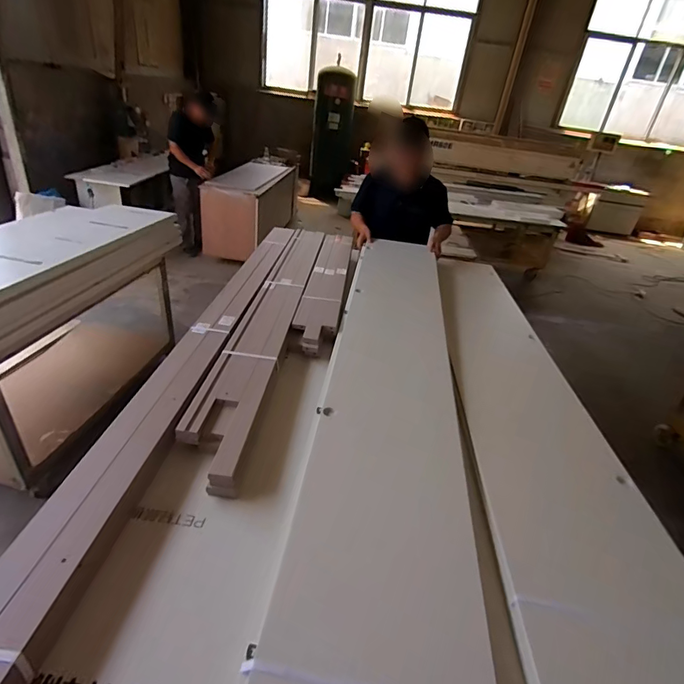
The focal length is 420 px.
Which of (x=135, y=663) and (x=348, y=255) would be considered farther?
(x=348, y=255)

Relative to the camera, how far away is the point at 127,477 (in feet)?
2.589

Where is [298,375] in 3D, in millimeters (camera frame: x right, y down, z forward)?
(-126, 97, 1222)

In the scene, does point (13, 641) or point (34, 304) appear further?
point (34, 304)

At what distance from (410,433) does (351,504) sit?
26.5cm

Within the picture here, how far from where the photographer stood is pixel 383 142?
1936mm

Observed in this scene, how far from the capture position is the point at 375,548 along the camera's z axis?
0.764 meters

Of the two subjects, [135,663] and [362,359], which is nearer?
[135,663]

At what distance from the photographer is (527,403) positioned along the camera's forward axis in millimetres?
1228

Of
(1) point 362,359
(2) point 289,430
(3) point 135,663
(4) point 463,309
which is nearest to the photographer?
(3) point 135,663

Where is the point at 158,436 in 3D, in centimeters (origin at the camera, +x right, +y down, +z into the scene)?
(-39.0, 20.0, 89.2)

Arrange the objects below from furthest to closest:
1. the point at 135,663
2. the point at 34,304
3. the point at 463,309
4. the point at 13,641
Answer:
1. the point at 463,309
2. the point at 34,304
3. the point at 135,663
4. the point at 13,641

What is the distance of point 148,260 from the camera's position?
7.135 ft

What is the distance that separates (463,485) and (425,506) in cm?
10.6

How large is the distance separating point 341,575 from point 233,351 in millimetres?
670

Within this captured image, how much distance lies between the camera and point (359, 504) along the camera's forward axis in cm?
81.2

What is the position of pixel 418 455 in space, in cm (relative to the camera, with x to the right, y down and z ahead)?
(17.2, 25.4, 94.0)

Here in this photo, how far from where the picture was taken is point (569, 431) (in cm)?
112.4

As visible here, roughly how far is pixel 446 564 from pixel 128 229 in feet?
6.213

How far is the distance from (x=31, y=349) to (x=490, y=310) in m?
2.346

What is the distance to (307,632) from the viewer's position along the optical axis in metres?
0.650

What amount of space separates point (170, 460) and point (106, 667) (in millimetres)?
375

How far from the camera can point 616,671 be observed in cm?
79.4
